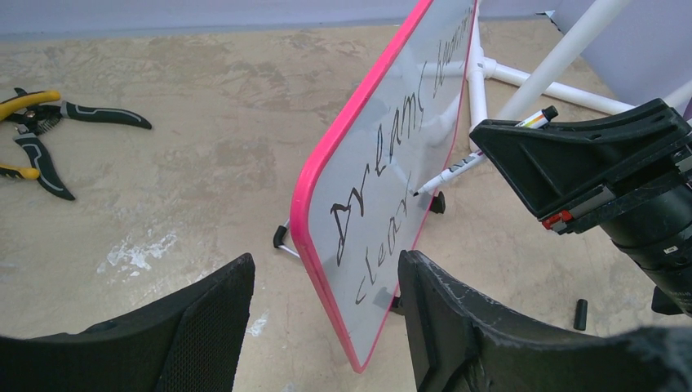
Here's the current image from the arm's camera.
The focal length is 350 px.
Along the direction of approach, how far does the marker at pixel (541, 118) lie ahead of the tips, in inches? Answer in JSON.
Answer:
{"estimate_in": 5.1}
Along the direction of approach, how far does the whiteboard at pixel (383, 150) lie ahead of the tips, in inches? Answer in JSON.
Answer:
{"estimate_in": 2.9}
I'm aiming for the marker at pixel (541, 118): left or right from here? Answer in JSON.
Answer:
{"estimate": "right"}
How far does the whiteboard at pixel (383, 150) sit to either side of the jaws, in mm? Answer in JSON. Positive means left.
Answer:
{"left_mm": -26}
